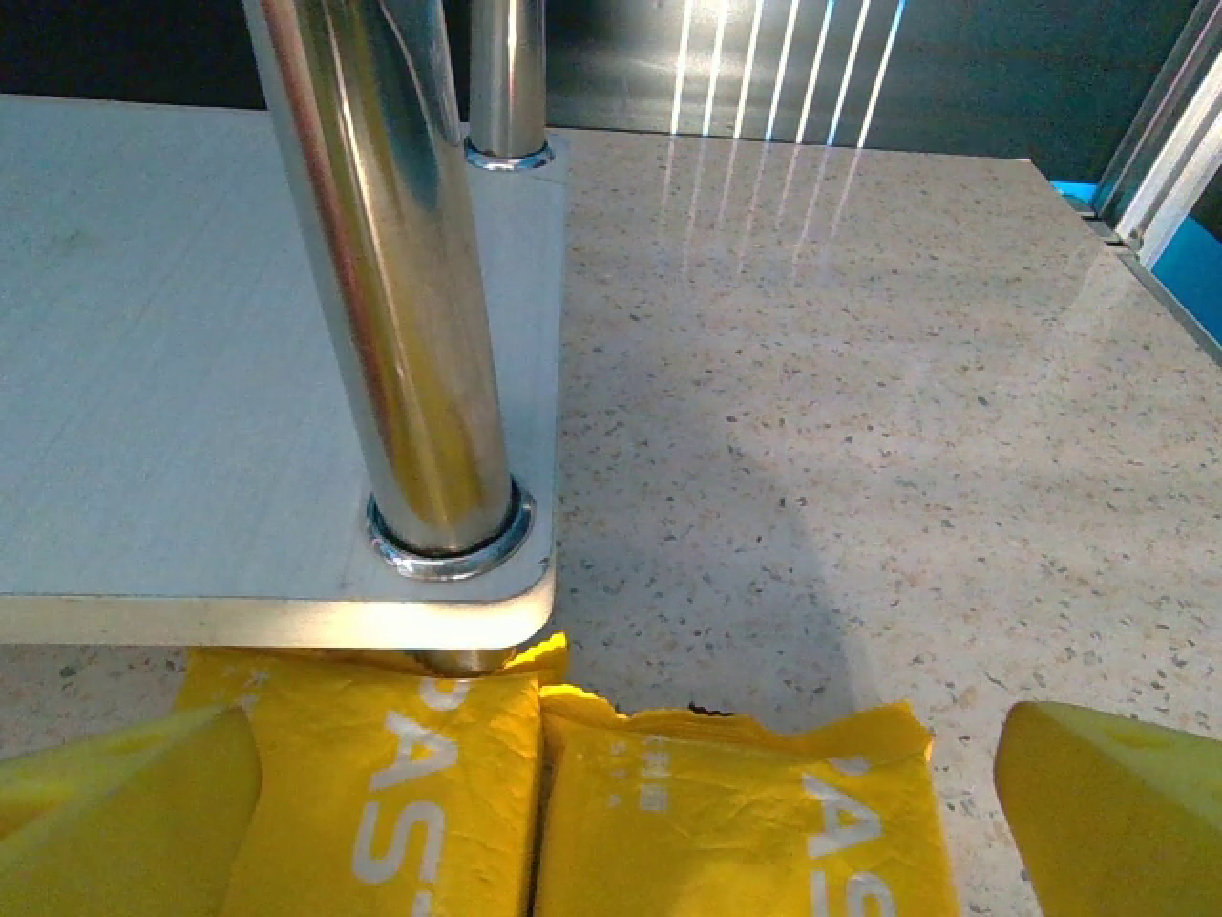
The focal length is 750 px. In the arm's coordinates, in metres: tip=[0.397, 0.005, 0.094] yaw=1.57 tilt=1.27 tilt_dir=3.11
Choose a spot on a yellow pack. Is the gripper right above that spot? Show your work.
Yellow pack: pixel (684, 812)
Going straight down, the gripper lands at: (598, 888)
Error right in the picture ≈ 0.016 m
Error up in the picture ≈ 0.014 m
Picture right, in the arm's axes = (cos(yaw), sin(yaw)) = (cos(1.57), sin(1.57)) = (0.001, 1.000)
Picture up, in the arm's axes = (-sin(yaw), cos(yaw)) = (-1.000, 0.001)
Move = error right * picture right + error up * picture up = 0.016 * (0.001, 1.000) + 0.014 * (-1.000, 0.001) = (-0.014, 0.016) m
Goal = tip + move = (0.397, 0.005) + (-0.014, 0.016) = (0.383, 0.021) m
Distance to move = sqrt((-0.014)^2 + 0.016^2) = 0.021 m
Lined up (within 0.02 m)? 0.021 >= 0.02, so no
